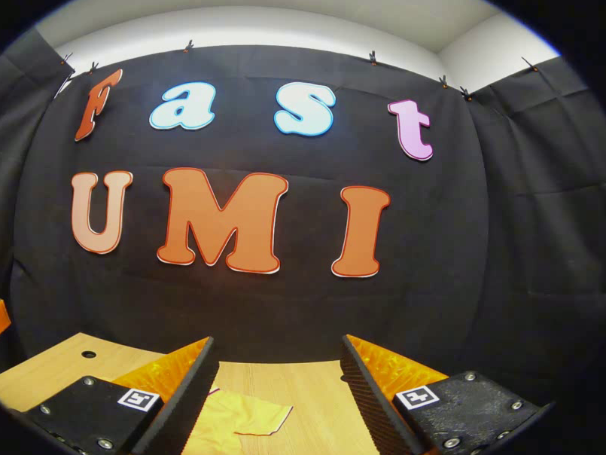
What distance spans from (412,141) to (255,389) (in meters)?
0.96

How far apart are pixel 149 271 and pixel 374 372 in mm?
679

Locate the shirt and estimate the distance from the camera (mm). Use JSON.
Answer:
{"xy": [251, 416], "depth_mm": 377}

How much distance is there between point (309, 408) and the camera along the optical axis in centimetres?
42.8

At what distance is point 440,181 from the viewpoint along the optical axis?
0.73 metres

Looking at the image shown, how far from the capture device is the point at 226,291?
625mm

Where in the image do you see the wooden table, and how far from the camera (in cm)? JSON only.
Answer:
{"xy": [311, 408], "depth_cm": 42.9}

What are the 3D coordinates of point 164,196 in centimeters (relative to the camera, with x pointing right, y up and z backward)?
(-37.5, 10.1, -57.6)

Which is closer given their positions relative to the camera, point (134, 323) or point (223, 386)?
point (223, 386)

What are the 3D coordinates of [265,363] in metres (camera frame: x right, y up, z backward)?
(-0.110, -0.502, -0.665)

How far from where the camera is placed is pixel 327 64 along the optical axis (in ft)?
2.09

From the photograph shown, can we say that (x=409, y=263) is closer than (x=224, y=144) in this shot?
No

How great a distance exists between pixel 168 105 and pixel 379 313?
1.00 metres

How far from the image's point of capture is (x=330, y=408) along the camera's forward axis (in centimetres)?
43.0

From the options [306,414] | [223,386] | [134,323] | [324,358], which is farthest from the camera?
[324,358]

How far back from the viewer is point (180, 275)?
1.958 feet

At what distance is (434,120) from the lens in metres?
0.72

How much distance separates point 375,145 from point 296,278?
50.6cm

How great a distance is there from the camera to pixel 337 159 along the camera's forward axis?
2.157 ft
